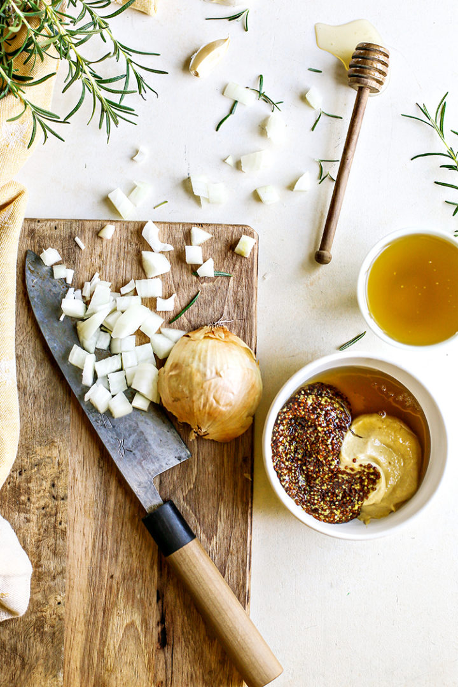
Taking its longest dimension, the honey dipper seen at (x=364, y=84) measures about 15.9 cm.
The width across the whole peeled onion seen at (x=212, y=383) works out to 6.9 cm.
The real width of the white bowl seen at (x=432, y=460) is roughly 12.5 cm.
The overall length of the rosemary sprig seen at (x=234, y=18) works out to 3.0 cm.
